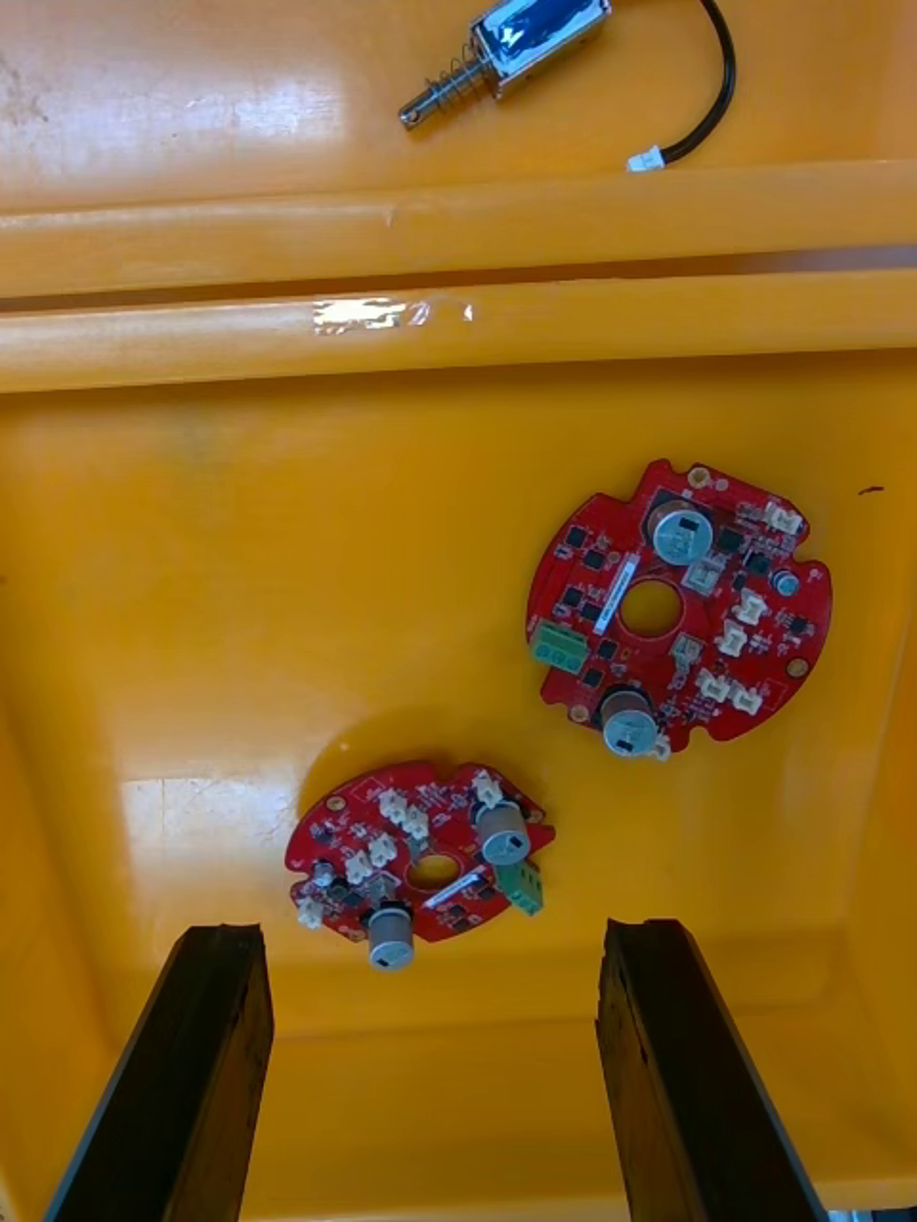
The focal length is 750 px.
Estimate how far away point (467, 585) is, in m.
0.237
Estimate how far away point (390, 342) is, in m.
0.147
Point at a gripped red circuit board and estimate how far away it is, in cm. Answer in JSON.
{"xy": [749, 625], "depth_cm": 23.0}
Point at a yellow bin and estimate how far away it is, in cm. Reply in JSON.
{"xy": [281, 440], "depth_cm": 21.8}
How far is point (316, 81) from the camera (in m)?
0.185
